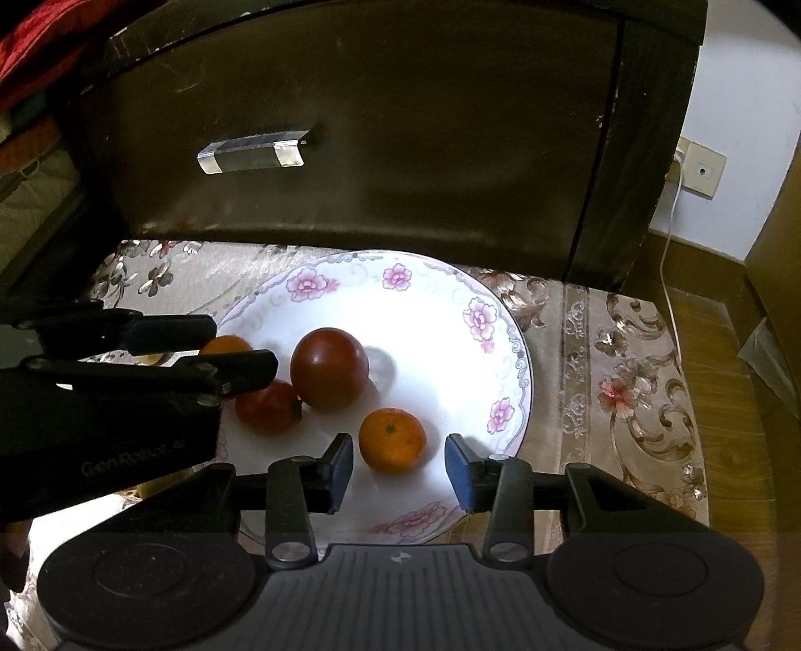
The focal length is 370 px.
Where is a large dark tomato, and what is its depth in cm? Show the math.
Pixel: (329, 367)
Edges: (329, 328), (329, 410)
Span in the image = 410 − 328 = 82 px
Real span ≈ 4.1 cm
Depth = focal length × real span / span in the image = 370 × 4.1 / 82 = 18.5 cm
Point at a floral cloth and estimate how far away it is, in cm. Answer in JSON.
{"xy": [613, 405], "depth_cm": 18.9}
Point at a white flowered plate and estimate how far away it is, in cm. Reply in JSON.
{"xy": [446, 351], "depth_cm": 20.8}
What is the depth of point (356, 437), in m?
0.187
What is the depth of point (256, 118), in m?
0.202
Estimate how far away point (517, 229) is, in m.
0.232
